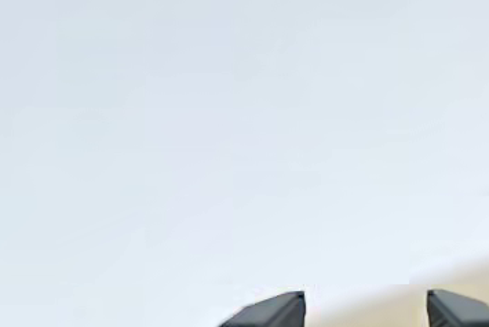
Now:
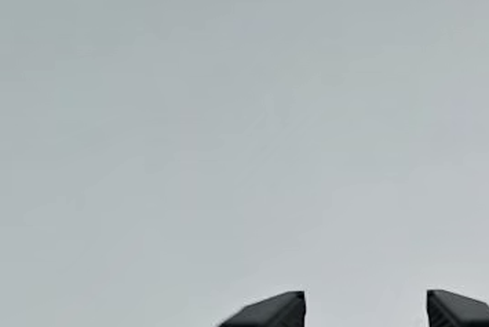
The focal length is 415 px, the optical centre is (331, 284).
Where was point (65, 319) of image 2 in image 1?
out of view
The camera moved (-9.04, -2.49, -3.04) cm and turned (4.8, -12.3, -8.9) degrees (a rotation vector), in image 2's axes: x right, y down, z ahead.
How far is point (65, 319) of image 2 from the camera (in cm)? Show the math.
Same point in image 1: out of view, so can't triangulate
Depth by eye ≈ 62.6 cm
